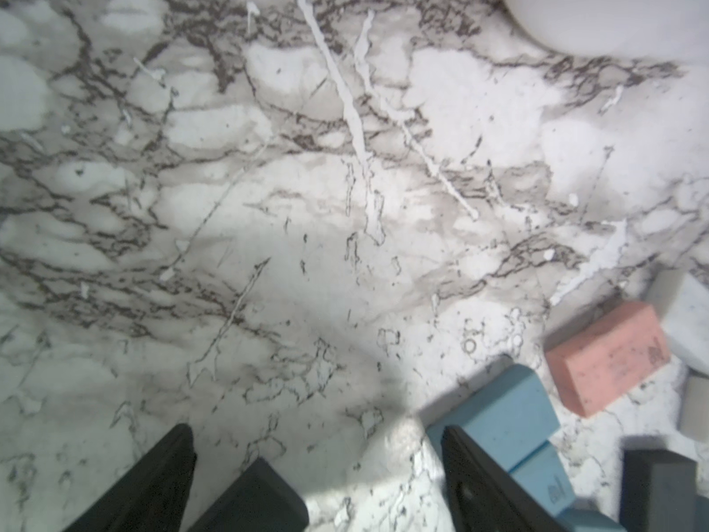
Prompt: Turning the photo 90 degrees so its left edge becomes the bottom, would the dark eraser located at column 658, row 477 be below or above the gripper?
Response: Above.

Prompt: Using screen coordinates where y increases downward, is the dy needed to move a cursor from the pink eraser located at column 613, row 355 to the dark eraser located at column 658, row 477 negative or positive?
Response: Positive.

Prompt: If the pink eraser located at column 613, row 355 slid straight toward the gripper, which way would it move across this image, left or right?
Response: Left.

